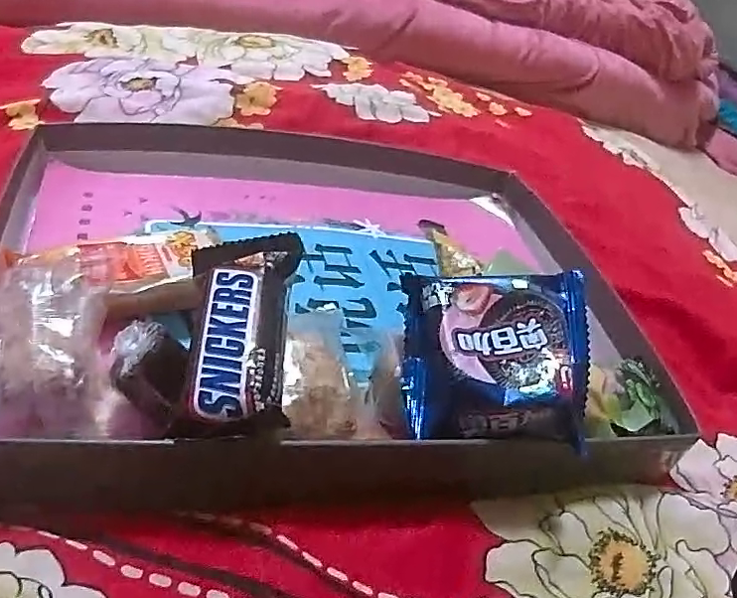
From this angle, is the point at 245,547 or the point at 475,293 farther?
the point at 475,293

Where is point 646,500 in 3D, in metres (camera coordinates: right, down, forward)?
(0.127, 0.081, 0.244)

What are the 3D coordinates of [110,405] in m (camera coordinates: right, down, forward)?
(-0.079, 0.031, 0.175)

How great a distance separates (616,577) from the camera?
20.7 centimetres

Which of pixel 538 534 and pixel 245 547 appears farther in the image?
pixel 538 534

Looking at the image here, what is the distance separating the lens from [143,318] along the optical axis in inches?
9.24

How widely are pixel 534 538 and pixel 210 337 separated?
138 mm

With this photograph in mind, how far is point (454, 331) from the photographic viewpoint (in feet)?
0.686

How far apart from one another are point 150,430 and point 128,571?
0.046 m

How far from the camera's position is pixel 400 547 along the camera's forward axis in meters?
0.190

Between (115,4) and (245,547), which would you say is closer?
(245,547)

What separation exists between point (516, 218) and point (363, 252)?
0.434 ft

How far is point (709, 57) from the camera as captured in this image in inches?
48.43

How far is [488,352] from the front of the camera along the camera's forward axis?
0.683ft

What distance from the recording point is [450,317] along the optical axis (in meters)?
0.212

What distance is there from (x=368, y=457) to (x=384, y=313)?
112 millimetres

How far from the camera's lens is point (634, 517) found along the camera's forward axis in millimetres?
234

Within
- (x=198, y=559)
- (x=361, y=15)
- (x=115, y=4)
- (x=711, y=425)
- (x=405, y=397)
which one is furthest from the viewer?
(x=361, y=15)

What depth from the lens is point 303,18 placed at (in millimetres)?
664

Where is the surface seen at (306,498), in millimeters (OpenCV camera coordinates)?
(-20, 64, 191)

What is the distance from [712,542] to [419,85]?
48.1 cm

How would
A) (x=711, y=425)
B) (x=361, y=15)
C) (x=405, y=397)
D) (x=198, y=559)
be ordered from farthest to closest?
(x=361, y=15), (x=711, y=425), (x=405, y=397), (x=198, y=559)

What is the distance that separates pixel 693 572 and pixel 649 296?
0.658 feet
